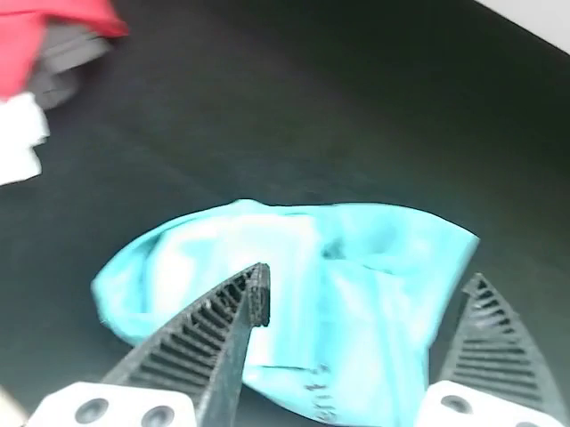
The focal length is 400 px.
Question: what is distance of pixel column 405, row 179 to the camera
Give it in mm. No need to be exact. Digits only.
Answer: 348

Question: How much more distant from the viewpoint is pixel column 374, row 32 than pixel column 490, row 324 (mm)? No need to be exact. Digits only.
Answer: 292

Question: What distance separates pixel column 513, row 272 from the camera (mm)? No need to be exact. Digits only.
Answer: 329

